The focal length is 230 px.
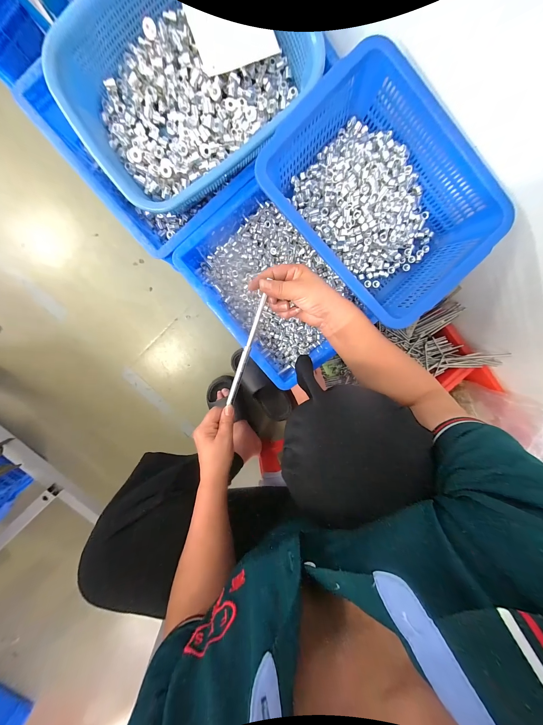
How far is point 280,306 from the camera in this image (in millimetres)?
346

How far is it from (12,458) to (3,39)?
0.867m

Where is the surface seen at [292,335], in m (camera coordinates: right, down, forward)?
(0.042, -0.055, 0.462)

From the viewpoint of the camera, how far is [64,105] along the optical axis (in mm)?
311

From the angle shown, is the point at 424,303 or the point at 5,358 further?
the point at 5,358

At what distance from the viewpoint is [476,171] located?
30.7 centimetres

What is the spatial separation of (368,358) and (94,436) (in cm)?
85.6

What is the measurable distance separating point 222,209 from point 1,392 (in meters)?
0.896

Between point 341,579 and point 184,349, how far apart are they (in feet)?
2.193

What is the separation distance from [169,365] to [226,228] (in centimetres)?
45.0

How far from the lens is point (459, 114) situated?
1.602ft

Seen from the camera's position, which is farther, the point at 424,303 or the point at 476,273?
the point at 476,273

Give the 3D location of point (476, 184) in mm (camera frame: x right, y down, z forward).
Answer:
(284, -245, 316)

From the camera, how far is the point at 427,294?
0.331 meters

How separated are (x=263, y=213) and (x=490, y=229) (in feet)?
1.140

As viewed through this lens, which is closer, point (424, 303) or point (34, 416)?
point (424, 303)

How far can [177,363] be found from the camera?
715 millimetres

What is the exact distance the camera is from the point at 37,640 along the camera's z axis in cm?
96.2

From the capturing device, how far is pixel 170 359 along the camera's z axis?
710 millimetres

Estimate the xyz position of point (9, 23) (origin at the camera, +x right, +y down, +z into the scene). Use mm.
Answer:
(-466, -602, 406)

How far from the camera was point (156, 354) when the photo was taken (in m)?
0.704

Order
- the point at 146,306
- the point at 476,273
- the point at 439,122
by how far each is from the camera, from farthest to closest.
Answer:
the point at 146,306 → the point at 476,273 → the point at 439,122

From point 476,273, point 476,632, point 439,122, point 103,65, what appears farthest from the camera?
point 476,273
